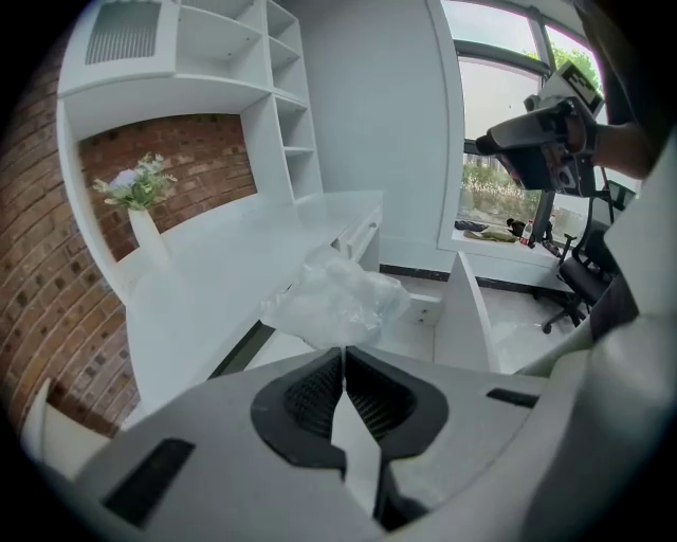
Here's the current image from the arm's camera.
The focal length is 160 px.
Query: Looking at this photo, is the wad located at (335, 303) or the point at (222, 215) farther from where the picture was taken?
Result: The point at (222, 215).
Query: How far away from the viewer does the point at (452, 140) sit?
Result: 705 mm.
Query: I'd like the distance from the camera to the point at (342, 300).
Result: 129 mm.
Query: Pick the nearer of the point at (451, 281) and the point at (308, 158).
Result: The point at (451, 281).
Query: what is distance of the point at (224, 310) to the camera
Result: 184 mm.
Query: From where this photo was taken, how far away is the point at (325, 227)?
Result: 413 mm.
Query: Between the wad located at (335, 303) and the point at (308, 158), how far is it?
Result: 972 mm.
